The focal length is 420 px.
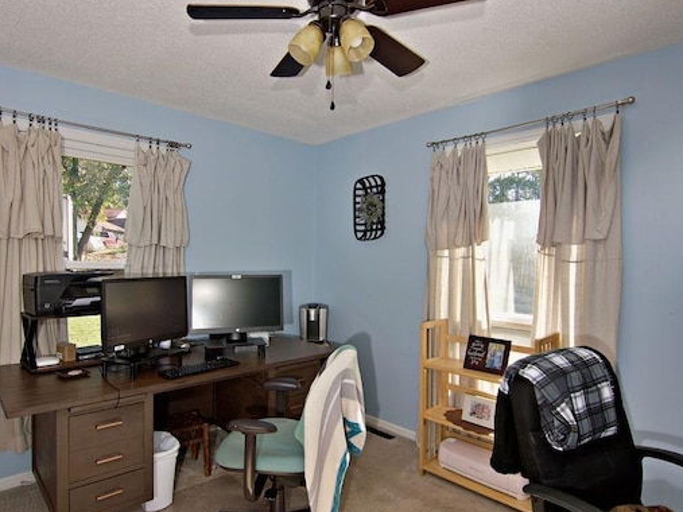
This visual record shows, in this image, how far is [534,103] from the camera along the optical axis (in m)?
2.61

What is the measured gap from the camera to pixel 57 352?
2.43 metres

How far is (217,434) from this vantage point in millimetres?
3128

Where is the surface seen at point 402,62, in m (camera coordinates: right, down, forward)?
(0.24, -0.78, 1.73)

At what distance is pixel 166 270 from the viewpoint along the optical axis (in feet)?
9.66

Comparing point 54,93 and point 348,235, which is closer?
point 54,93

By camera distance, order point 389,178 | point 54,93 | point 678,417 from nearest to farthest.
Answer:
point 678,417 < point 54,93 < point 389,178

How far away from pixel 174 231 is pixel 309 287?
1.42 metres

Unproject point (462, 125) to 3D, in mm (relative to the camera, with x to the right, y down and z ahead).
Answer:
(825, -889, 2944)

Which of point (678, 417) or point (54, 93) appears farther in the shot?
point (54, 93)

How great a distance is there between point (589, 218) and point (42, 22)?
113 inches

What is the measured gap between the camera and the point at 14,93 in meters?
2.36

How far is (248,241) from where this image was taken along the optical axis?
11.5ft

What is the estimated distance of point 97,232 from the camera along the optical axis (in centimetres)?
274

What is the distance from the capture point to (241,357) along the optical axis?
2.68 metres

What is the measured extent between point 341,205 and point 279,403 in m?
1.91

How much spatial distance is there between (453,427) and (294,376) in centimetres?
104

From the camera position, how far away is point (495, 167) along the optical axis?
2877 mm

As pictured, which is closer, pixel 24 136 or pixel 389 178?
pixel 24 136

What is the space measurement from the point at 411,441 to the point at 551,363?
6.11 ft

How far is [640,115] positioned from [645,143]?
0.15 meters

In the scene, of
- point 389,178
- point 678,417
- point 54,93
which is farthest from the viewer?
point 389,178

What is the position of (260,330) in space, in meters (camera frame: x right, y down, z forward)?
(-0.58, 0.53, 2.95)
